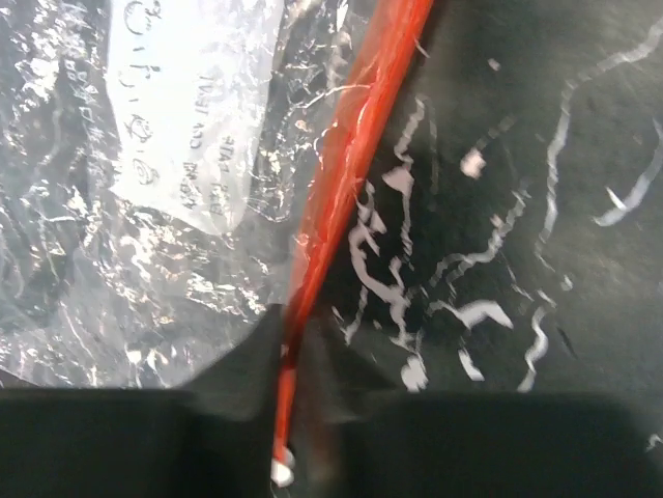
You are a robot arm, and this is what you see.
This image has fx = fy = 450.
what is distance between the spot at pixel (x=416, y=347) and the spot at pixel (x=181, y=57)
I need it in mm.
Somewhere around 124 millimetres.
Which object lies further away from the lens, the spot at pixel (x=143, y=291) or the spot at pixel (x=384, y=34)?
The spot at pixel (x=143, y=291), it's more distant.
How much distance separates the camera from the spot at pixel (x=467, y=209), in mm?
The depth is 136 millimetres.
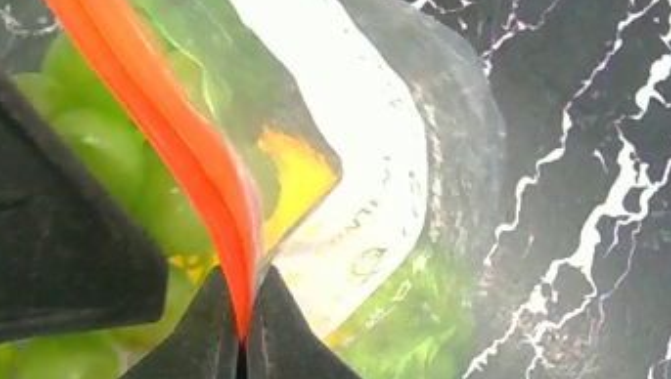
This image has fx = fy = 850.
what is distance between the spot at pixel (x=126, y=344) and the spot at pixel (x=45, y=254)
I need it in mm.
Somewhere around 34 millimetres.
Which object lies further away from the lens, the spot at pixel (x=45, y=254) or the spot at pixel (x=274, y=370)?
The spot at pixel (x=45, y=254), it's more distant.
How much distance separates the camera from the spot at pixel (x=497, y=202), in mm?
The depth is 396 millimetres.
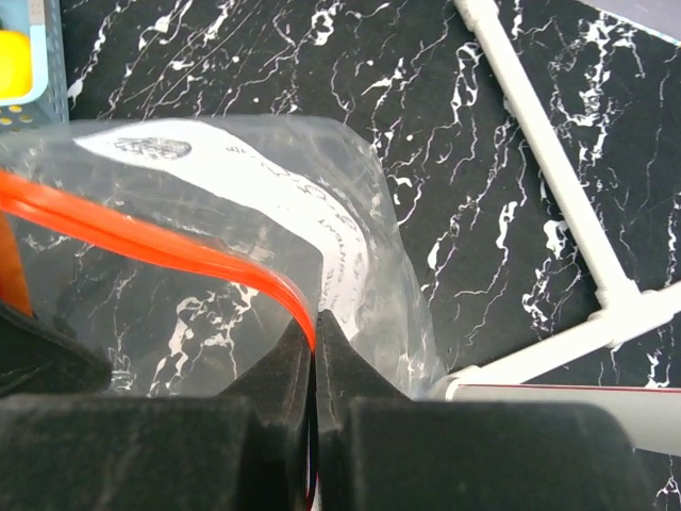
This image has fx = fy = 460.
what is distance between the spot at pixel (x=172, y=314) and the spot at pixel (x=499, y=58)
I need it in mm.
Somewhere around 409 millimetres.
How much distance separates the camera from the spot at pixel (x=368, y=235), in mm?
The depth is 416 millimetres.
